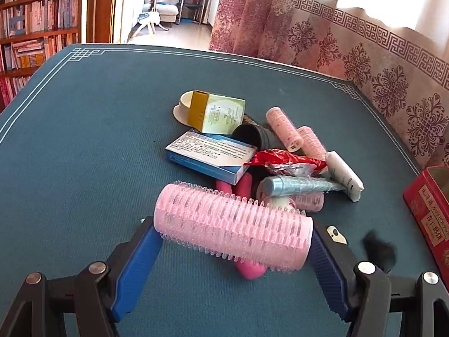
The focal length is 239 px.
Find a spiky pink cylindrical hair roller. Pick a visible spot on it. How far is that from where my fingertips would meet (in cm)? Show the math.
Where the fingertips would meet: at (231, 218), depth ≈ 13.1 cm
Spiky pink cylindrical hair roller: at (233, 226), depth ≈ 9.4 cm
Forward = object depth − fingertip depth = 9.4 − 13.1 = -3.7 cm
Right of the fingertips ≈ 0.1 cm
Down from the fingertips ≈ -0.6 cm
Total distance = √(forward² + right² + down²) = √((-3.7)² + 0.1² + (-0.6)²) = 3.7 cm
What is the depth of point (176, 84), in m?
0.383
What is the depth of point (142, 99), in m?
0.334
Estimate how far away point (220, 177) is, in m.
0.232
